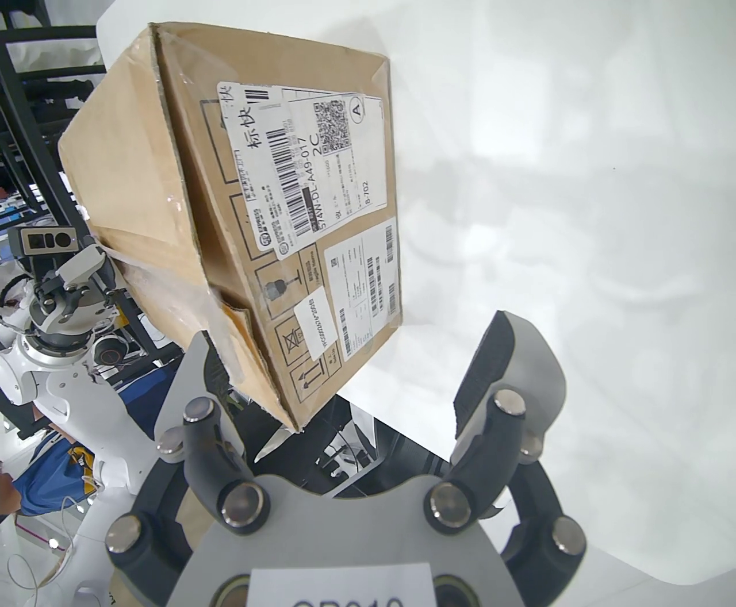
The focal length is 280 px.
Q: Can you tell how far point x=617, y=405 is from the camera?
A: About 20.9 cm.
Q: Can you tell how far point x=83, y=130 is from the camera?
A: About 17.6 cm.
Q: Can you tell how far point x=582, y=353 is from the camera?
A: About 20.8 cm.
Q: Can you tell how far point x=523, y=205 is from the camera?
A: About 18.6 cm.
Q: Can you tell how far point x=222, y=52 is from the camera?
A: About 10.6 cm.
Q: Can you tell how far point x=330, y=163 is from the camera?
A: About 16.9 cm.
